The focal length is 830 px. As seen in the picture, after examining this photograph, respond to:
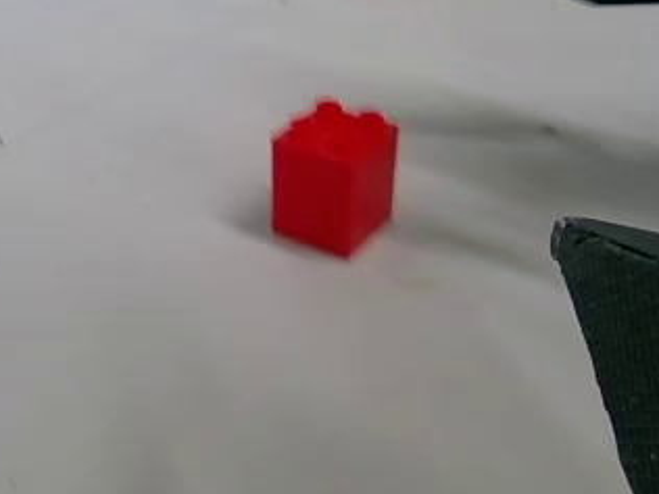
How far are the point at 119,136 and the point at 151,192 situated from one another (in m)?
0.050

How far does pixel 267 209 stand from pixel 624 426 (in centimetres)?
19.9

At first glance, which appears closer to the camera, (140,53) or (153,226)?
(153,226)

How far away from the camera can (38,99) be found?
360 mm

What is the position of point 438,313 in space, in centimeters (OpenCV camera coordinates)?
(3.0, 1.9, 24.2)

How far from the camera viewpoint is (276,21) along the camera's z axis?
45.0 centimetres

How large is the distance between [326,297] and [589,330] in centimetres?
14.8

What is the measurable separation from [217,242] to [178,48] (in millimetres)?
182

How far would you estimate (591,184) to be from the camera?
0.304 metres

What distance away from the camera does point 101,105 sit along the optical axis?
1.162 ft

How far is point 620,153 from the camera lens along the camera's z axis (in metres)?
0.322

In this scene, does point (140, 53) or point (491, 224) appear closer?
point (491, 224)

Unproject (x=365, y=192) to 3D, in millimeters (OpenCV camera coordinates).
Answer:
(11, -17, 258)

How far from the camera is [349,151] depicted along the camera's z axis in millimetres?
249

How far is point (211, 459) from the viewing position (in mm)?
191

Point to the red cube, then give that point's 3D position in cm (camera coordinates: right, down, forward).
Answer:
[336, 176], at (0.2, -2.1, 24.9)

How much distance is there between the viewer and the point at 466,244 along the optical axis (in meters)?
0.271
